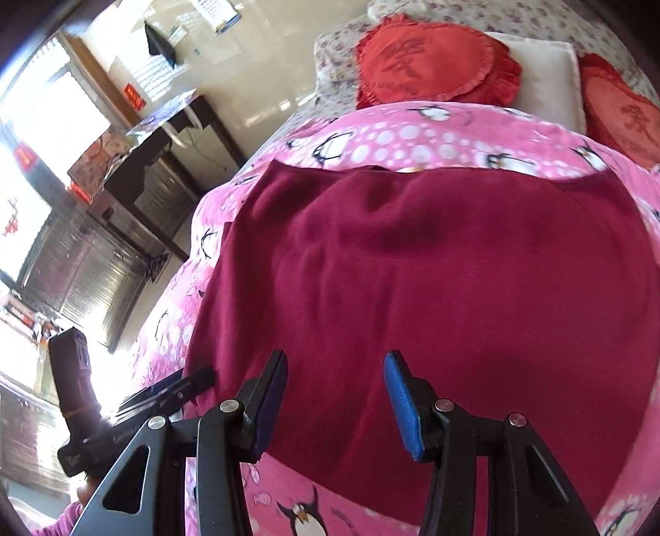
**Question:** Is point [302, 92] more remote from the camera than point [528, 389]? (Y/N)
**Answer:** Y

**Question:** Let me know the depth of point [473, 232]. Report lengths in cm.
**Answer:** 14.6 cm

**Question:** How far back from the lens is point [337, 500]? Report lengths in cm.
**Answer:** 13.4 cm

